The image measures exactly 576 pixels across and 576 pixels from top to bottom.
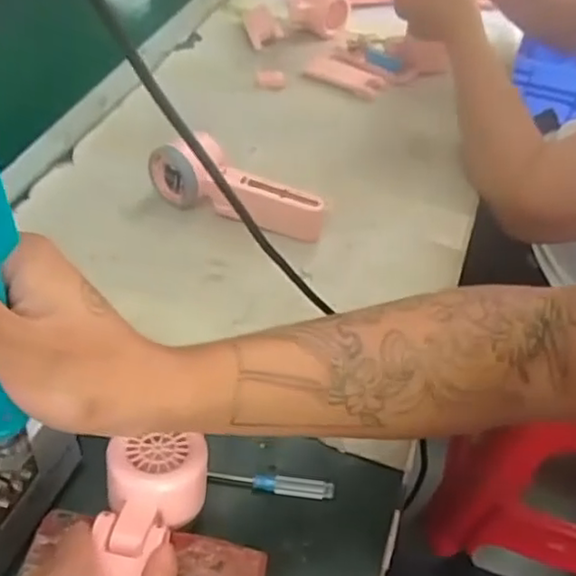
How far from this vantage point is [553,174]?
2.215 ft

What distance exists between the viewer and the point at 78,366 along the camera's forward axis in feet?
0.894

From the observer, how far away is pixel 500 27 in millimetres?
1010

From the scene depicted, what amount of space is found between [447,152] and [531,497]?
820mm

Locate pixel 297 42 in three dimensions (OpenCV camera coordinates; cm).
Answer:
(1.2, -32.2, 90.7)

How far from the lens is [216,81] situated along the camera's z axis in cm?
83.1

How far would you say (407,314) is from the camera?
0.379 meters

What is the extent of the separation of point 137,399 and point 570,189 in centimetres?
52.5

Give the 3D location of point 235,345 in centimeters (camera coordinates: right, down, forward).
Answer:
(-2.6, 2.9, 33.9)

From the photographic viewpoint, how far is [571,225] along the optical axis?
0.681 metres

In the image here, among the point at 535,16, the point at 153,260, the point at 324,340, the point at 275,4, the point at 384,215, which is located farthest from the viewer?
the point at 275,4

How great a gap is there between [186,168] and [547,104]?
67.5 centimetres

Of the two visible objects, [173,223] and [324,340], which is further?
[173,223]

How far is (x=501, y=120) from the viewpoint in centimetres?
70.9

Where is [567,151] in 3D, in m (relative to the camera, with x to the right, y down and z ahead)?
(0.265, -0.129, 0.665)

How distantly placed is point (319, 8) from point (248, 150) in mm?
273

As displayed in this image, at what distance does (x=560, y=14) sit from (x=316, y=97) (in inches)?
12.91

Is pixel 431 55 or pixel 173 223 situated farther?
pixel 431 55

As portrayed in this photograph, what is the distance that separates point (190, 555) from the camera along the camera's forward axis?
36.8 centimetres

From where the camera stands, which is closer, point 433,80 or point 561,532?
point 433,80

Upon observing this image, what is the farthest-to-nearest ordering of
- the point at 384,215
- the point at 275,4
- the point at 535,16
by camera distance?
the point at 275,4 → the point at 535,16 → the point at 384,215

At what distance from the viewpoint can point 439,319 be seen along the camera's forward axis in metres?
0.376

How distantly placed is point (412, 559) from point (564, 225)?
1.163 ft
